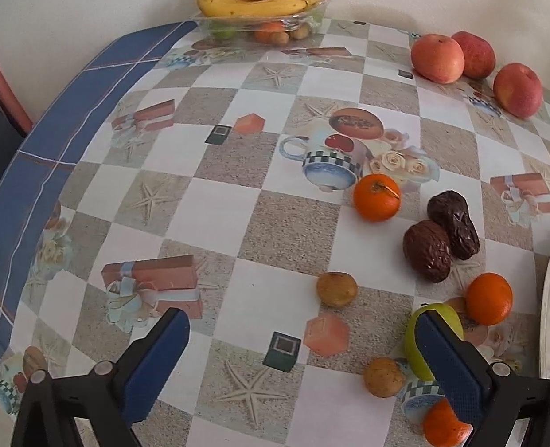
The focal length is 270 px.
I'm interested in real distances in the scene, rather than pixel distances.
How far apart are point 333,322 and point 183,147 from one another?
0.211 meters

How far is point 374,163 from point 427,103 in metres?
0.119

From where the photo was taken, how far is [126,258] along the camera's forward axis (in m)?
0.210

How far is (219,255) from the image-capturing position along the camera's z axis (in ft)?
0.668

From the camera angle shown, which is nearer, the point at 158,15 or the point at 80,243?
the point at 80,243

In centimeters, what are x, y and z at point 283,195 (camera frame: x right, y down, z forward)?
(0.7, -2.3, 22.1)

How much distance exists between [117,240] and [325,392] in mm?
211

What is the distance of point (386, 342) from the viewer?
0.163 meters

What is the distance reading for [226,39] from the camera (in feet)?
1.177

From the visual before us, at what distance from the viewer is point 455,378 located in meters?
0.064

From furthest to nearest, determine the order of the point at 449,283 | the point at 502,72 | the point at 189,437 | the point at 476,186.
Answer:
the point at 502,72
the point at 476,186
the point at 449,283
the point at 189,437

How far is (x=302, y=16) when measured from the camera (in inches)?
11.08

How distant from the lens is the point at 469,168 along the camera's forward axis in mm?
212

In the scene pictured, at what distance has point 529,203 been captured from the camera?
0.187 m

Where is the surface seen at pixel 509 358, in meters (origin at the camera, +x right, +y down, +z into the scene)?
(0.184, 0.108, 0.136)

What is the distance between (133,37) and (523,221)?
2.471ft

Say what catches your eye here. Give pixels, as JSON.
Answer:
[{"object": "green fruit", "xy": [415, 349]}]

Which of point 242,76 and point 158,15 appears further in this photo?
point 158,15
